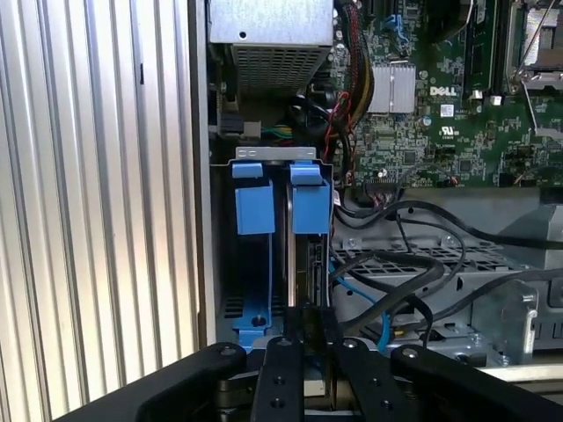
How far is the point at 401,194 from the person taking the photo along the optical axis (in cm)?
35.2

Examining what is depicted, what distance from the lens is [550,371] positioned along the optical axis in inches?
8.33

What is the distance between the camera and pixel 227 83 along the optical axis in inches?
8.25

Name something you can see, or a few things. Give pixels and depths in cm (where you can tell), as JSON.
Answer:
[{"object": "blue cable", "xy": [384, 332]}, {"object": "disk", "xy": [298, 255], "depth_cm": 20.2}]

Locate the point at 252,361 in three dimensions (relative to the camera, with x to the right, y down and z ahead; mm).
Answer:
(-8, 42, 100)

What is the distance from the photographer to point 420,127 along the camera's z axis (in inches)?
13.15

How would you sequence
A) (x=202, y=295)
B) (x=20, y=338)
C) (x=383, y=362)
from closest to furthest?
(x=383, y=362) < (x=202, y=295) < (x=20, y=338)

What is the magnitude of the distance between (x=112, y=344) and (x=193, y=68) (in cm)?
30.0

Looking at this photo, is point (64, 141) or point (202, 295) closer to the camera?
point (202, 295)

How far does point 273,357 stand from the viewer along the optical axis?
0.305 feet

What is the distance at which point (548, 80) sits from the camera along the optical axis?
13.13 inches

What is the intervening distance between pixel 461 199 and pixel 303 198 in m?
0.247

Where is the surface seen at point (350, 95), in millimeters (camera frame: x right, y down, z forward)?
(53, -91, 263)

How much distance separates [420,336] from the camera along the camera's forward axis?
261 mm

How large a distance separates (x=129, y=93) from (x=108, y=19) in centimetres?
6.6

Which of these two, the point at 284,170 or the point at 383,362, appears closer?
the point at 383,362

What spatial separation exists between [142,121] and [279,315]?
0.723 feet

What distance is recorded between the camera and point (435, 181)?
13.56 inches
